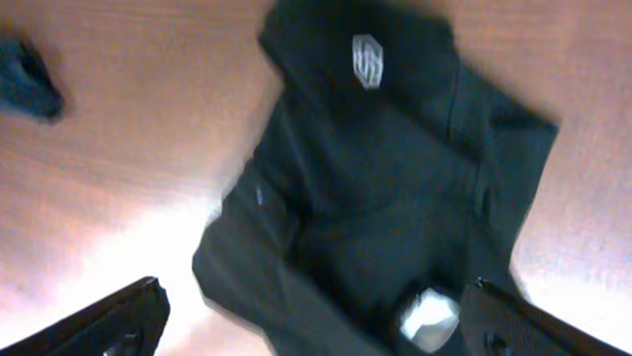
Q: sideways offset the small white logo at (367, 48) vs gripper
Answer in a sentence.
A: The side-to-side move that centers the gripper on the small white logo at (367, 48) is 3.4 cm right.
Q: The garment at (376, 204): nearer than 20 cm to the end effector's fingertips? Write 1 for yes and 0 for no.
A: 1
Q: Is the small white logo at (367, 48) still farther away than 10 cm along the line the tool tip is pointing? Write 1 for yes and 0 for no.
A: 1
Q: In the wrist image, what vertical offset does the small white logo at (367, 48) have from the end effector's pointing axis? Answer in a sentence.
A: In the gripper's frame, the small white logo at (367, 48)'s up/down displacement from the approach line is 6.1 cm up.
